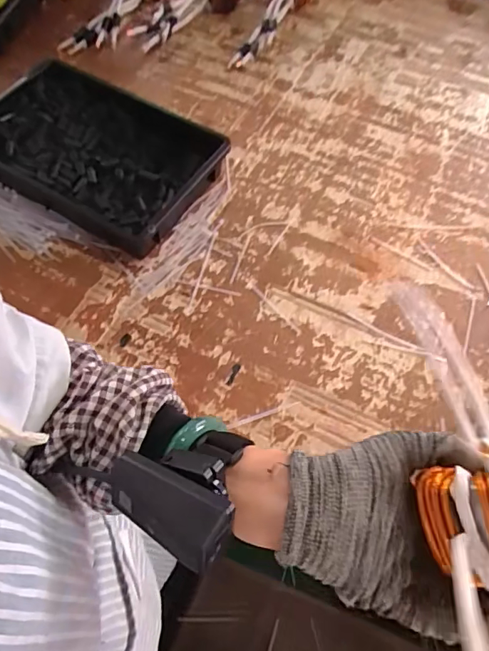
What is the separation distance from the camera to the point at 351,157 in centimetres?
87.3

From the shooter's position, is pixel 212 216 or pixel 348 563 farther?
pixel 212 216

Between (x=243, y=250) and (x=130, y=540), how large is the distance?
1.505ft

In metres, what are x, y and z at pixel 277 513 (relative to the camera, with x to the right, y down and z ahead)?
(0.018, 0.104, 0.261)

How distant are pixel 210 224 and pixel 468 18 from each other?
770 mm

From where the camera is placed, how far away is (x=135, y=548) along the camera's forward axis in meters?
0.44

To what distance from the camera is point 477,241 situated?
78.2 centimetres

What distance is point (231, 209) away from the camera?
2.631ft

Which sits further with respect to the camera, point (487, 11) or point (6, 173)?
point (487, 11)

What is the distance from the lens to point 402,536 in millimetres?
274

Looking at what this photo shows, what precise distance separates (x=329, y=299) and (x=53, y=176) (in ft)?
1.56

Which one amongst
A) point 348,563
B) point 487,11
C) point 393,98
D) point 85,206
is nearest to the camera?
point 348,563

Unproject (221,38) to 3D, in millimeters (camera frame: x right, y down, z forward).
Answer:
(-50, -594, 1050)

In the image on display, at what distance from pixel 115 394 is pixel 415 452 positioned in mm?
183

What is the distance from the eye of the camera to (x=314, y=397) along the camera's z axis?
2.069ft

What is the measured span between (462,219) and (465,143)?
179 millimetres

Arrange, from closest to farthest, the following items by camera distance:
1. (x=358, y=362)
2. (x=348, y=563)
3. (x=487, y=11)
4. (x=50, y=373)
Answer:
(x=348, y=563)
(x=50, y=373)
(x=358, y=362)
(x=487, y=11)

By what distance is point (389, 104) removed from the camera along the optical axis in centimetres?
94.9

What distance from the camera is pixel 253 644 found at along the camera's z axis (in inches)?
37.95

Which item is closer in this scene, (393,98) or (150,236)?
(150,236)

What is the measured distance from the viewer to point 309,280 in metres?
0.73

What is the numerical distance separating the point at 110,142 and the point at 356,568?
0.79 metres

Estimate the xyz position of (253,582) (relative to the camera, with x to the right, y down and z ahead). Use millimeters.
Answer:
(19, 552, 1002)
